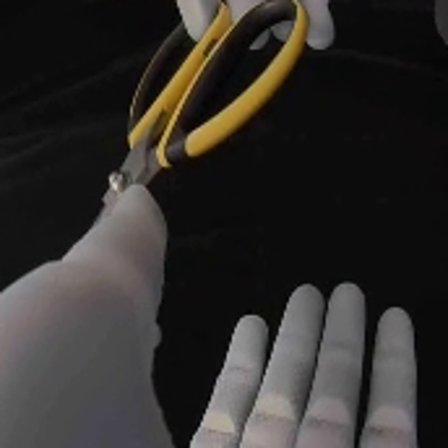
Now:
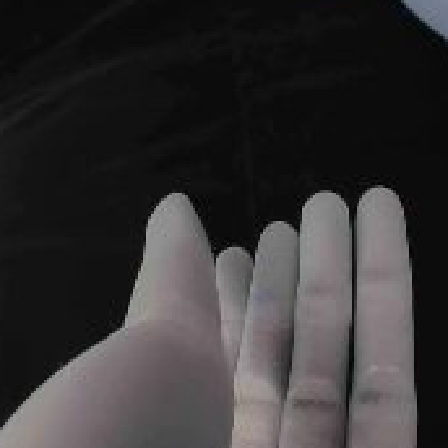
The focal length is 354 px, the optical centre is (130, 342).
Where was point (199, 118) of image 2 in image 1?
[212, 225]
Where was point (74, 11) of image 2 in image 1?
[87, 56]
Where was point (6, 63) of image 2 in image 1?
[9, 97]
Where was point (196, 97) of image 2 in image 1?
[212, 196]
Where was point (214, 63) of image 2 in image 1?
[239, 157]
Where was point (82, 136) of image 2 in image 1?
[76, 209]
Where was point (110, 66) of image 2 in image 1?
[119, 129]
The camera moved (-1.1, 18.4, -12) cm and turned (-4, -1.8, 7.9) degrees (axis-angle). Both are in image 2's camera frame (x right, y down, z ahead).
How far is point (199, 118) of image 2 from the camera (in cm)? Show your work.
Same point in image 1: (212, 225)
Lens distortion: too large to triangulate
Depth ≈ 82.2 cm
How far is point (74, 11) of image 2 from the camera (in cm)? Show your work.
Same point in image 1: (87, 56)
Lens distortion: too large to triangulate
Depth ≈ 108.8 cm
